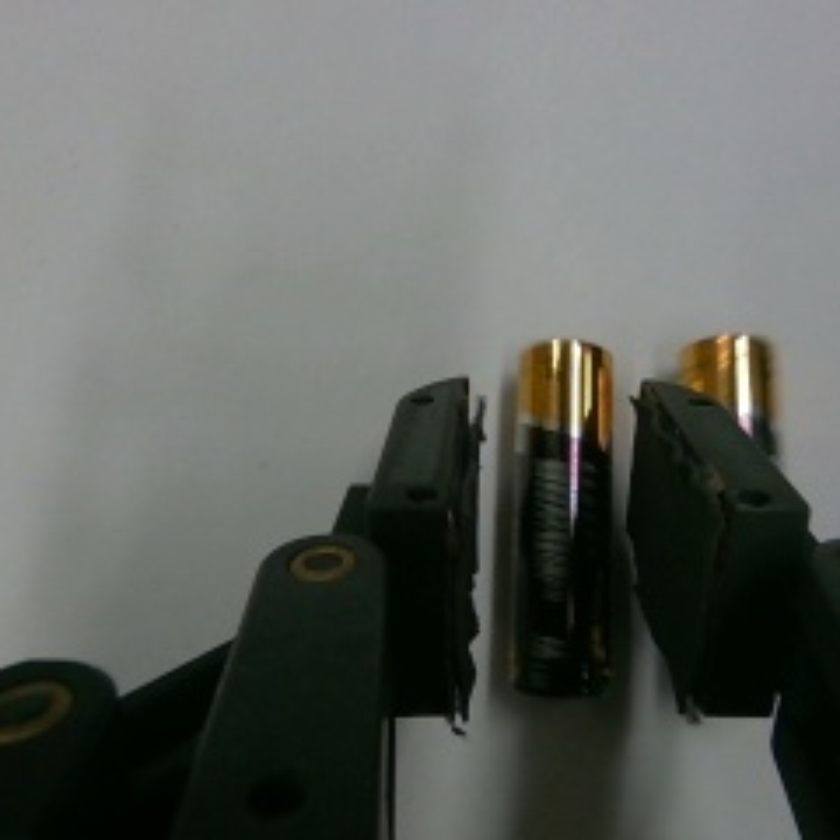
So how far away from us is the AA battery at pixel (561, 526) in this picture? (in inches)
It's about 3.6 inches away.
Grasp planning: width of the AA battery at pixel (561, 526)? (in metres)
It's about 0.011 metres across.
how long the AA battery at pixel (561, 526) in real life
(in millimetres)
Roughly 44 millimetres.
